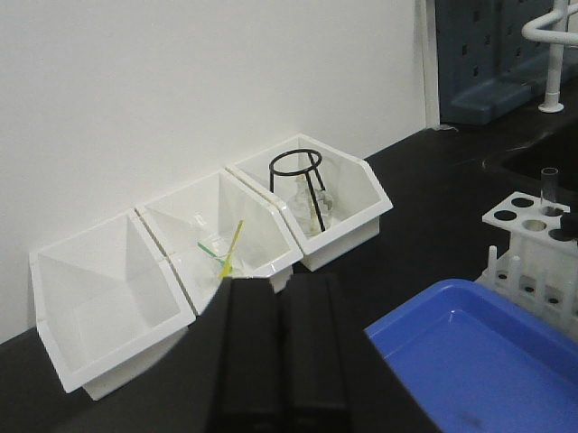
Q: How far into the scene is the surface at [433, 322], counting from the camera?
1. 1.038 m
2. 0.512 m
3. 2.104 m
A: 2
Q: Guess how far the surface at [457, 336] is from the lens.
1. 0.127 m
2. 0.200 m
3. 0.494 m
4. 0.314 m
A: 3
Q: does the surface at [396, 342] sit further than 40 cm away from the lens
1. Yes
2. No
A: 1
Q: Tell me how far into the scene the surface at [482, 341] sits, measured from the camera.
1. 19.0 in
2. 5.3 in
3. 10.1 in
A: 1
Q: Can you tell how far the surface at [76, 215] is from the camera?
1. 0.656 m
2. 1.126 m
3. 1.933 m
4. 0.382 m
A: 1
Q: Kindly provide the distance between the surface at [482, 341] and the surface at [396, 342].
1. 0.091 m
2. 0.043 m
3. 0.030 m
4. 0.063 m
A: 1
